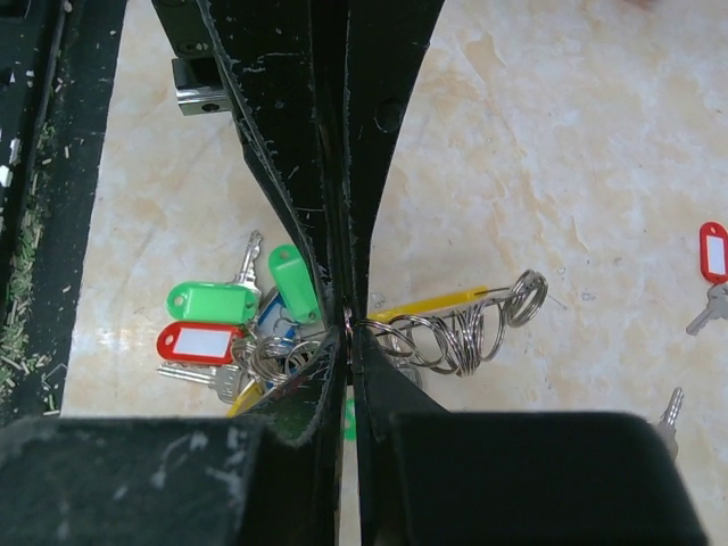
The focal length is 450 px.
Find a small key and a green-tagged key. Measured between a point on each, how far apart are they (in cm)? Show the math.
Small key: pixel (717, 309), depth: about 31.9 cm
Green-tagged key: pixel (289, 272), depth: about 25.0 cm
Gap in the image plane: about 29.9 cm
Depth gap = 31.9 - 25.0 = 6.9 cm
Total distance = sqrt(gap in the image plane^2 + depth gap^2) = sqrt(29.9^2 + 6.9^2) = 30.7 cm
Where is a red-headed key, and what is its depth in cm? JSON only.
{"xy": [713, 238], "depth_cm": 33.1}
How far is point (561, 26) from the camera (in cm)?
34.8
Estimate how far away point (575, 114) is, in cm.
33.2
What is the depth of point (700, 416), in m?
0.298
